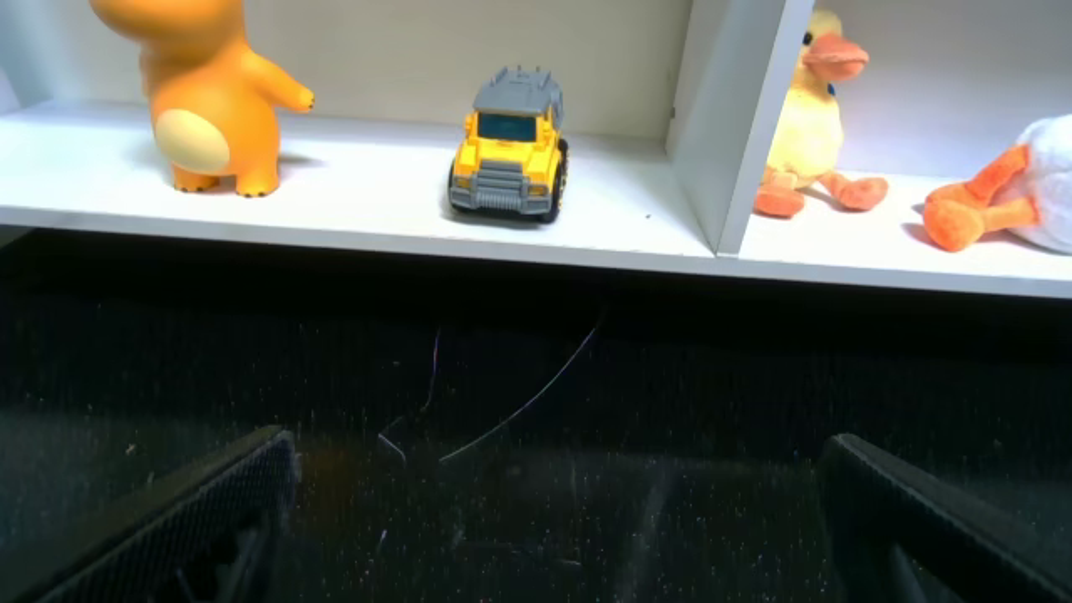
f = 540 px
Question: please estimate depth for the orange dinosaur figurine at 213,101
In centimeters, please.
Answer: The camera is 28.7 cm from the orange dinosaur figurine at 213,101.

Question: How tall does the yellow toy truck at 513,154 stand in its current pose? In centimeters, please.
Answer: It's 6.9 cm tall.

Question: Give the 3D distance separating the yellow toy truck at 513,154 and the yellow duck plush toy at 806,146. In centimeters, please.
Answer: The distance is about 18.5 cm.

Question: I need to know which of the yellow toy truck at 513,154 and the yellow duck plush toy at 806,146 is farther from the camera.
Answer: The yellow duck plush toy is the farther one.

